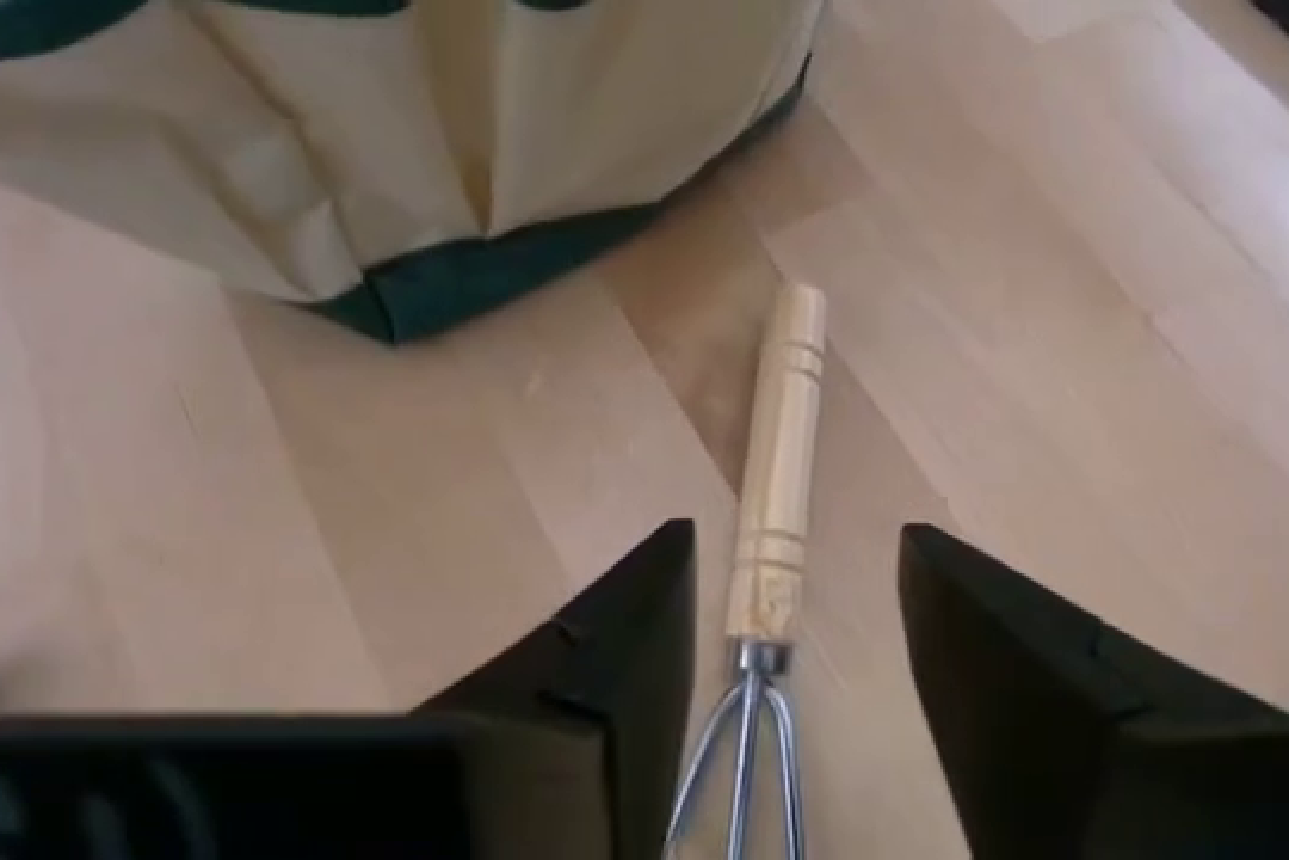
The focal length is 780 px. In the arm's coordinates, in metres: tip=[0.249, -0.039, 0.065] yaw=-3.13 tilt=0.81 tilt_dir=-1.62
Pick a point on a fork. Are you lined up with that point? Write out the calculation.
Fork: pixel (774, 517)
Spot straight below the gripper: (758, 651)
Error right in the image ≈ 0.004 m
Error up in the image ≈ 0.031 m
Image right, in the arm's axes = (cos(yaw), sin(yaw)) = (cos(-3.13), sin(-3.13)) = (-1.000, -0.012)
Image up, in the arm's axes = (-sin(yaw), cos(yaw)) = (0.012, -1.000)
Move = error right × image right + error up × image up = 0.004 × (-1.000, -0.012) + 0.031 × (0.012, -1.000) = (-0.004, -0.031) m
Target = tip + move = (0.249, -0.039) + (-0.004, -0.031) = (0.245, -0.070) m
Length of the move = √((-0.004)² + (-0.031)²) = 0.031 m
Lined up (within 0.02 m)? 0.031 ≥ 0.02, so no
